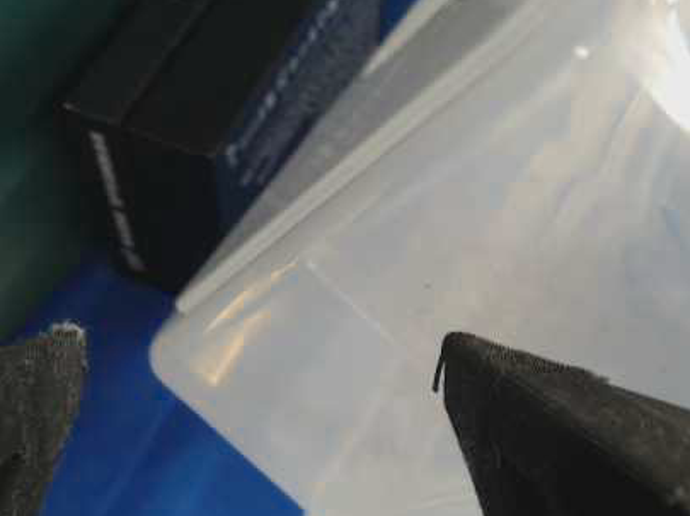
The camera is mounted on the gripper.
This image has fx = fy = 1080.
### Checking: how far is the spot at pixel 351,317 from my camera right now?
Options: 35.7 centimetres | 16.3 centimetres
35.7 centimetres

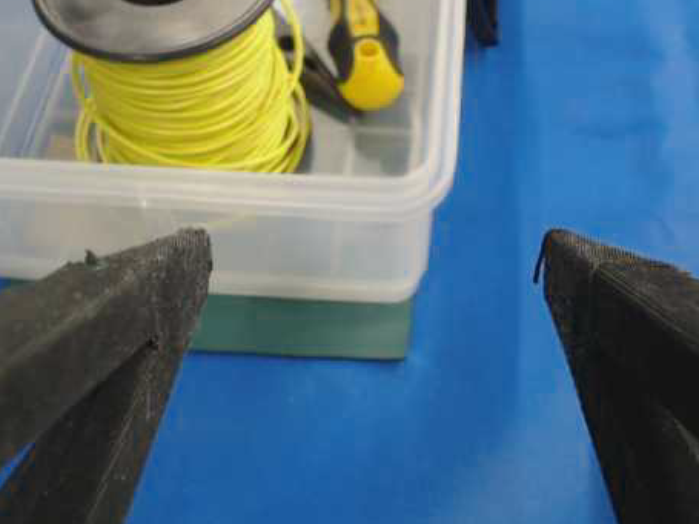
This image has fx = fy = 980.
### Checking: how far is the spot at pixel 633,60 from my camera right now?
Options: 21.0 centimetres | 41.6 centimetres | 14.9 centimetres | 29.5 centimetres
41.6 centimetres

